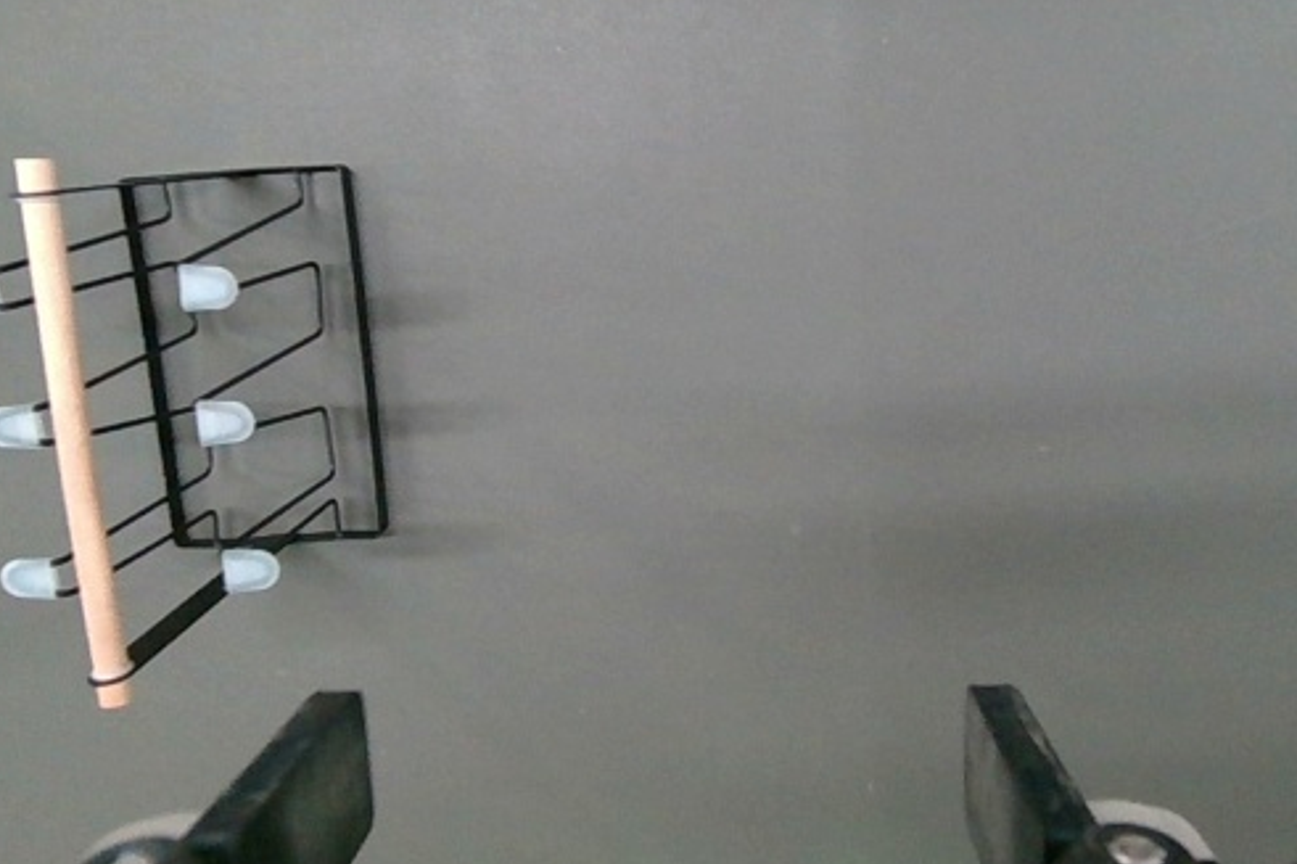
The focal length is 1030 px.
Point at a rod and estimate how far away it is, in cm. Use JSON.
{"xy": [35, 173], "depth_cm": 41.9}
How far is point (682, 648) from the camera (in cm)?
64.5
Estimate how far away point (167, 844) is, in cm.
10.8
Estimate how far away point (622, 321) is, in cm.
60.2
